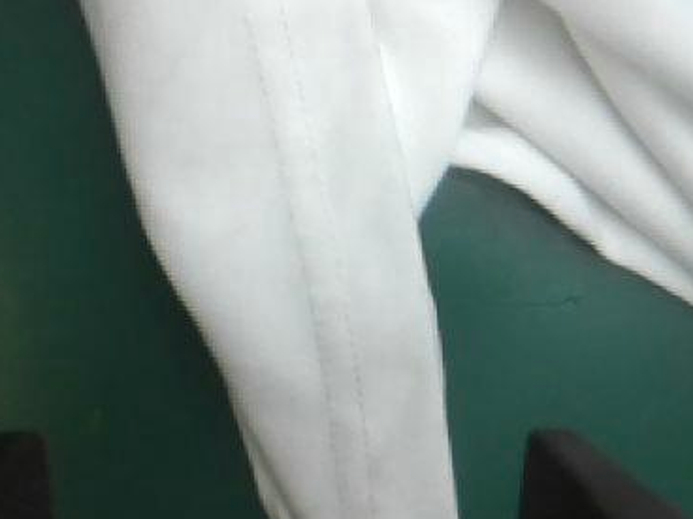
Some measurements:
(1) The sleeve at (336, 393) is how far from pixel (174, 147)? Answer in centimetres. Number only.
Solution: 5.3
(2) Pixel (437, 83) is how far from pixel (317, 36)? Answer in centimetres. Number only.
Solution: 2.5
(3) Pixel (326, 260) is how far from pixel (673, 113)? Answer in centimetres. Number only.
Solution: 7.3
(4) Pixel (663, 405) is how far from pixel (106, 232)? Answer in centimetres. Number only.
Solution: 11.5
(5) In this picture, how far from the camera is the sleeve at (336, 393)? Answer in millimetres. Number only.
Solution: 168
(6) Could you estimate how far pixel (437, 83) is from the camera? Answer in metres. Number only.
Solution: 0.171
